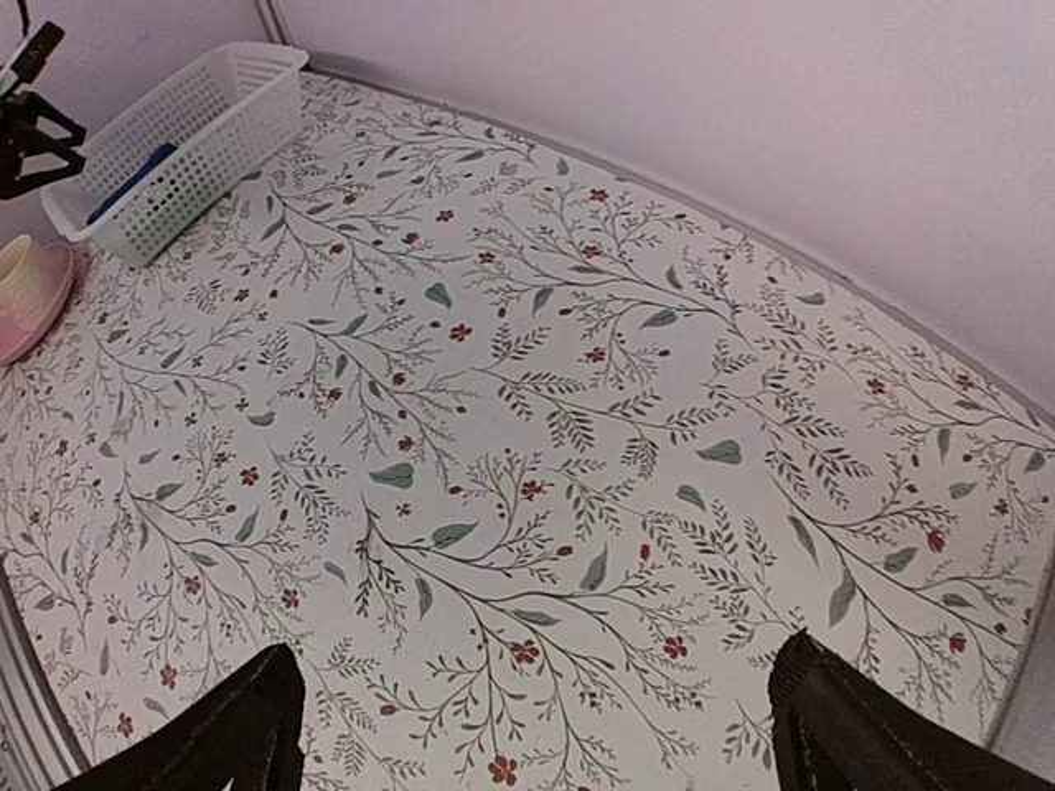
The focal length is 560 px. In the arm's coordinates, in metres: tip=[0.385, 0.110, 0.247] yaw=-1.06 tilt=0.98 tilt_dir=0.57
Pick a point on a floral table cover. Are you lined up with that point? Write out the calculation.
Floral table cover: at (455, 416)
Spot straight below the gripper: (574, 687)
Gap right in the image ≈ -0.077 m
Gap up in the image ≈ 0.189 m
Image right, in the arm's axes = (cos(yaw), sin(yaw)) = (cos(-1.06), sin(-1.06)) = (0.489, -0.872)
Image up, in the arm's axes = (-sin(yaw), cos(yaw)) = (0.872, 0.489)
Move = gap right × image right + gap up × image up = -0.077 × (0.489, -0.872) + 0.189 × (0.872, 0.489) = (0.127, 0.160) m
Target = tip + move = (0.385, 0.110) + (0.127, 0.160) = (0.512, 0.270) m
Length of the move = √(0.127² + 0.160²) = 0.204 m
Lined up (within 0.02 m)? 0.204 ≥ 0.02, so no
